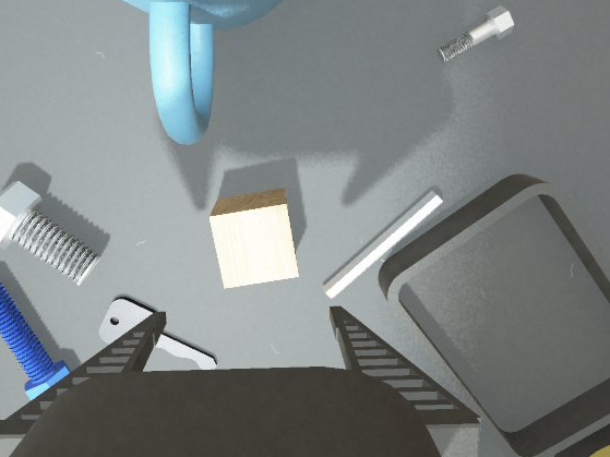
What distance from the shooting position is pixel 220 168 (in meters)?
0.21

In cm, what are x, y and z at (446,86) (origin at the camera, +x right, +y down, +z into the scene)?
(5.5, -5.5, 20.8)

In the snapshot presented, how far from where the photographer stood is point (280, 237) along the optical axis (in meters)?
0.19

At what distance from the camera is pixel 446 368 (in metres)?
0.22

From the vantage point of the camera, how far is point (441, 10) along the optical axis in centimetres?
20.0

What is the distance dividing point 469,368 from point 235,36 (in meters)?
0.17

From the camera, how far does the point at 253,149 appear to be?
210 millimetres

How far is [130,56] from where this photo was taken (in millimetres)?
197

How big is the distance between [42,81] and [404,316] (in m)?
0.17

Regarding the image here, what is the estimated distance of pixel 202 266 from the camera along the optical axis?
223 millimetres

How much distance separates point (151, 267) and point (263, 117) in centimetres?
8.1

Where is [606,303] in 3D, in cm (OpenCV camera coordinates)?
(12.7, 3.2, 23.5)

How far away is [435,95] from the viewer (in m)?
0.21
